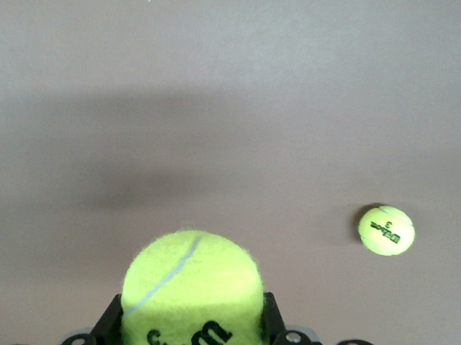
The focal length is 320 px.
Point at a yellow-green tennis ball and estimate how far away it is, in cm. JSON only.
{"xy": [192, 300], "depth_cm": 11.4}
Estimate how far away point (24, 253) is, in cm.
49.1
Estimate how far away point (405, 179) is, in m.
0.450
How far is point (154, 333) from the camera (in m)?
0.114
